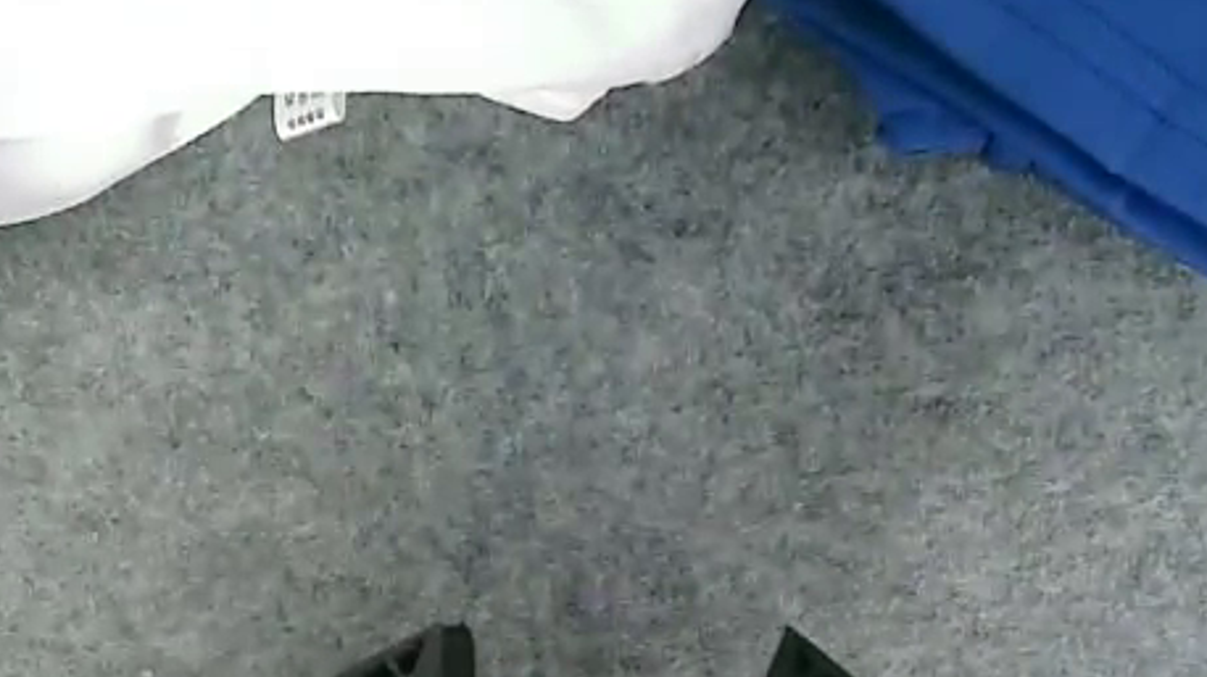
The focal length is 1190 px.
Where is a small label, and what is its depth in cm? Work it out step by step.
Position in the image: (309, 114)
Opposite edges: (275, 117), (343, 117)
Size in the image = 343 − 275 = 68 px
True size ≈ 1.2 cm
Depth = focal length × true size ÷ size in the image = 1190 × 1.2 ÷ 68 = 21.0 cm
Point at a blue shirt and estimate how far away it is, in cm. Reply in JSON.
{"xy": [1105, 46], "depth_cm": 18.4}
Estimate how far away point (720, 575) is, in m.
0.238
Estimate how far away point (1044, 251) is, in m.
0.218
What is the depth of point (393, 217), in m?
0.214
